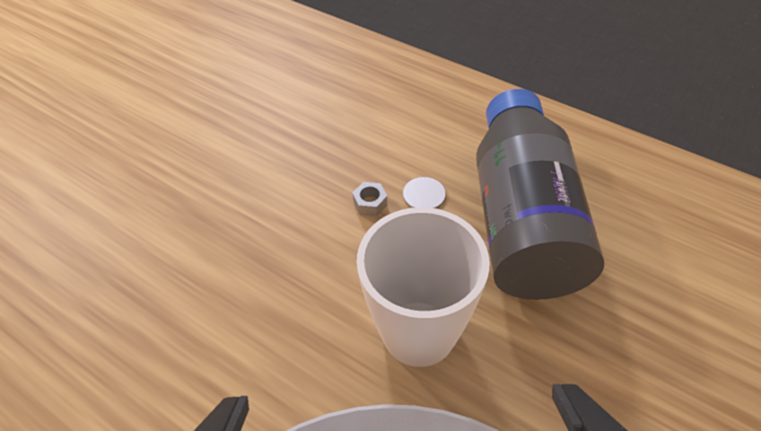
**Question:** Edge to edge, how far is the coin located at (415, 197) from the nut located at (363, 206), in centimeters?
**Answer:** roughly 1.0 cm

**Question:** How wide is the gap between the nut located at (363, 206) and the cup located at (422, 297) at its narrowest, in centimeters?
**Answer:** roughly 5.1 cm

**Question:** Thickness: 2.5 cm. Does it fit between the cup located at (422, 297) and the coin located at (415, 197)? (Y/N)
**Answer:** Y

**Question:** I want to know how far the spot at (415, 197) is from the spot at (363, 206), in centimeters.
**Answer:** roughly 3.0 cm

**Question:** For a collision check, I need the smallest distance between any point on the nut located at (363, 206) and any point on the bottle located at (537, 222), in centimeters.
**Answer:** roughly 4.8 cm

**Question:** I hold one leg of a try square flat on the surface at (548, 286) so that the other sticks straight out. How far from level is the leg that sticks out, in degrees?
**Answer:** roughly 0°

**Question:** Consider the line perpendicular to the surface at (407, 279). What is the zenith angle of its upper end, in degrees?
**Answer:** roughly 81°

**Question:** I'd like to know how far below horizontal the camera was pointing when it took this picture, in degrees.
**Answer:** roughly 52°

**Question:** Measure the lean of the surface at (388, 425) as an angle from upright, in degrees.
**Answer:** roughly 55°

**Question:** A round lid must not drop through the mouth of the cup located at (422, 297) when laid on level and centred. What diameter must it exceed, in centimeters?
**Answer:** roughly 4.4 cm

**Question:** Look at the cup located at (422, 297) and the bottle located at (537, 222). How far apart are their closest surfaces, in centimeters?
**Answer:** roughly 1.6 cm

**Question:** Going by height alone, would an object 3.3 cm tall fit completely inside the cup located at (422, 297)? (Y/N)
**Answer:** Y

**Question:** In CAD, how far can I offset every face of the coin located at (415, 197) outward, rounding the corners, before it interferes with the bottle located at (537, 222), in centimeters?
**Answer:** roughly 2.1 cm

